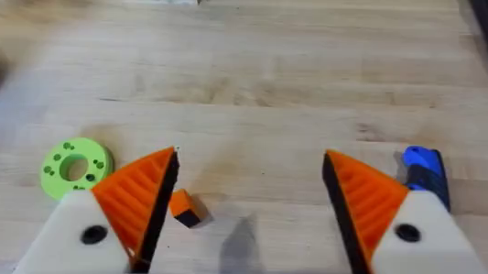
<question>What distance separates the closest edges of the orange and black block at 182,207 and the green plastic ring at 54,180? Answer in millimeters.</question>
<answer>108 mm</answer>
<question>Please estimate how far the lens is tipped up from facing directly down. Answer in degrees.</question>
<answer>23°</answer>
